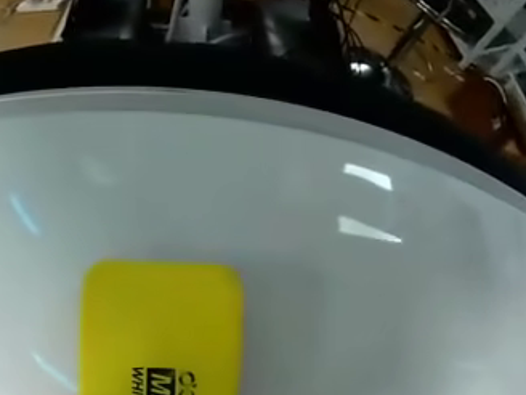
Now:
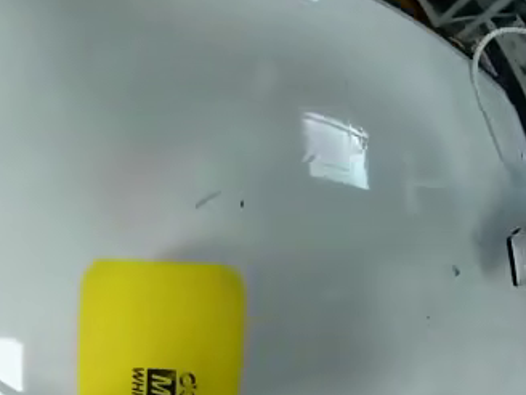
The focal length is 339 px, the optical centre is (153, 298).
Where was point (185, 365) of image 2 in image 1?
moved
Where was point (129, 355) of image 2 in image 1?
moved
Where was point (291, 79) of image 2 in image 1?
out of view
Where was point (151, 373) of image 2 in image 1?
moved
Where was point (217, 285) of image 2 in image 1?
moved
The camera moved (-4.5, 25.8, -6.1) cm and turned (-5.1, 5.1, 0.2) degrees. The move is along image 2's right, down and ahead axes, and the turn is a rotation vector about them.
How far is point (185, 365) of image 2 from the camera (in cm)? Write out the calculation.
In image 1: it moved, so can't triangulate
Depth: about 8.8 cm
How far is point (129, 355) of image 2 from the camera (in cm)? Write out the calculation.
In image 1: it moved, so can't triangulate
Depth: about 8.8 cm
